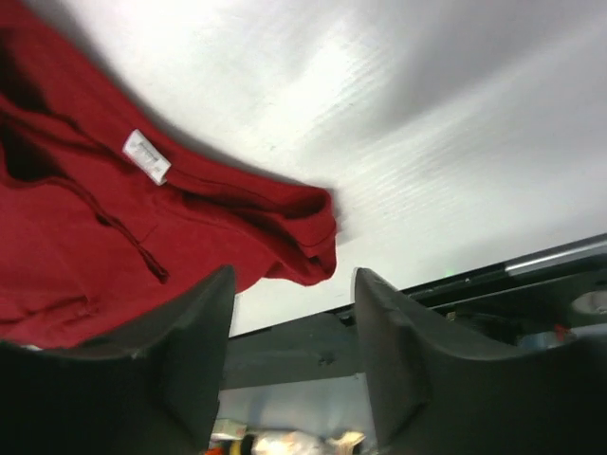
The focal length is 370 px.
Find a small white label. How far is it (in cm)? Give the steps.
Location: (147, 156)
Edge pixels: (128, 138), (164, 174)
Size in the image = √((164 - 128)² + (174 - 138)²) = 51 px
Actual size ≈ 2.4 cm
Depth = focal length × actual size / size in the image = 370 × 2.4 / 51 = 17.4 cm
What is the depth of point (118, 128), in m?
0.184
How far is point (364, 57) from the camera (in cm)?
14.1
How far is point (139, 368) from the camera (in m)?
0.061
